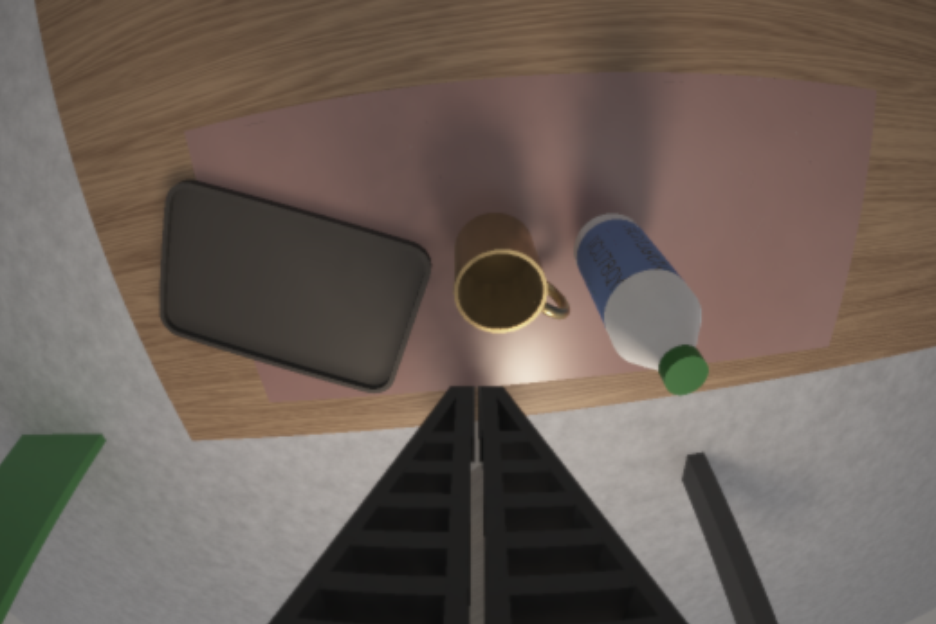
the bottle L-R distance from jaws - right: 11 centimeters
the tray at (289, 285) L-R distance from jaws - left: 18 centimeters
the mug L-R distance from jaws - right: 3 centimeters
